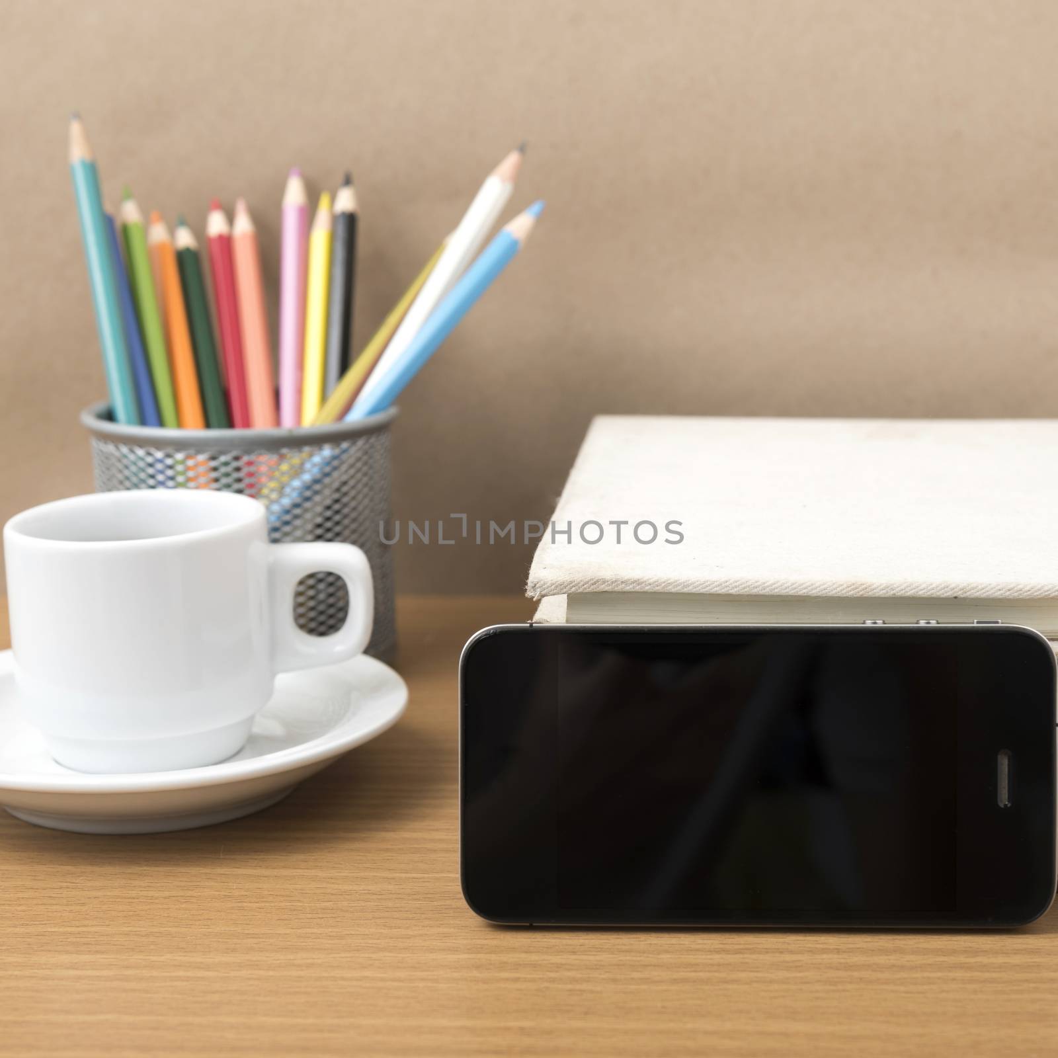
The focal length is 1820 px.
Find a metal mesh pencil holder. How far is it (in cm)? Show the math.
Position in the image: (284, 484)
Edge pixels: (84, 410), (391, 558)
Span in the image = √((391 - 84)² + (558 - 410)²) = 341 px
Actual span ≈ 9.3 cm
Distance from the camera = focal length · actual span / span in the image = 1820 · 9.3 / 341 = 49.6 cm
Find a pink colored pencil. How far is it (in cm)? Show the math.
Position in the image: (292, 299)
Edge pixels: (288, 426), (296, 169)
Span in the image = √((296 - 288)² + (426 - 169)²) = 257 px
Actual span ≈ 7.6 cm
Distance from the camera = focal length · actual span / span in the image = 1820 · 7.6 / 257 = 53.8 cm
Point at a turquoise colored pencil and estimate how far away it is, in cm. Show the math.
Position in the image: (102, 278)
Edge pixels: (74, 114), (127, 423)
Span in the image = √((127 - 74)² + (423 - 114)²) = 314 px
Actual span ≈ 8.9 cm
Distance from the camera = focal length · actual span / span in the image = 1820 · 8.9 / 314 = 51.6 cm
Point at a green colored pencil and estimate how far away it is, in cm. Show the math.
Position in the image: (147, 308)
Edge pixels: (126, 188), (172, 428)
Span in the image = √((172 - 126)² + (428 - 188)²) = 244 px
Actual span ≈ 7.1 cm
Distance from the camera = focal length · actual span / span in the image = 1820 · 7.1 / 244 = 53.0 cm
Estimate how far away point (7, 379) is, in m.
0.577
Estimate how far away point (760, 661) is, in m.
0.378
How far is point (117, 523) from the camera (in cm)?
44.2
